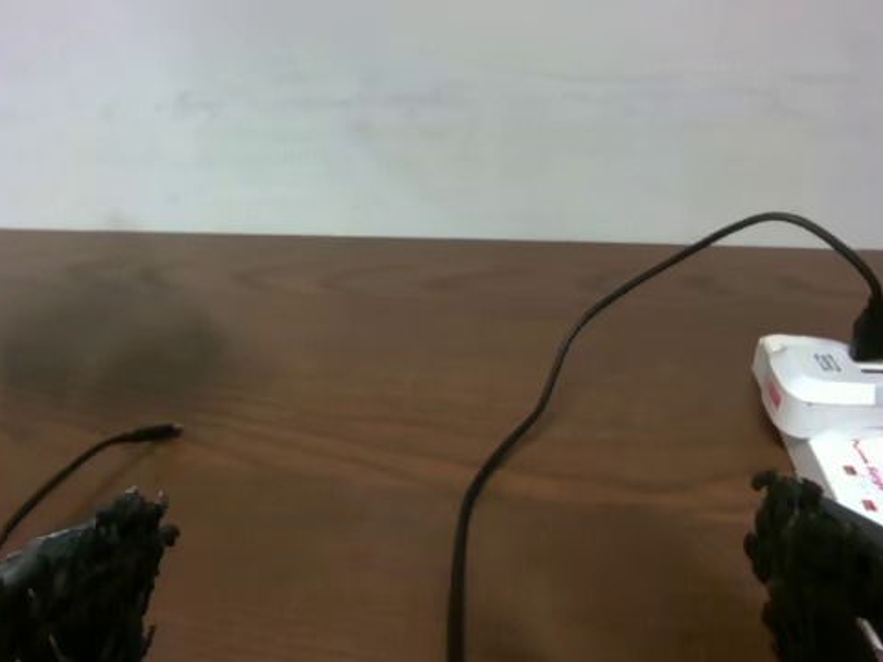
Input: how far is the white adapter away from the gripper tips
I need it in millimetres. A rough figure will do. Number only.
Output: 279
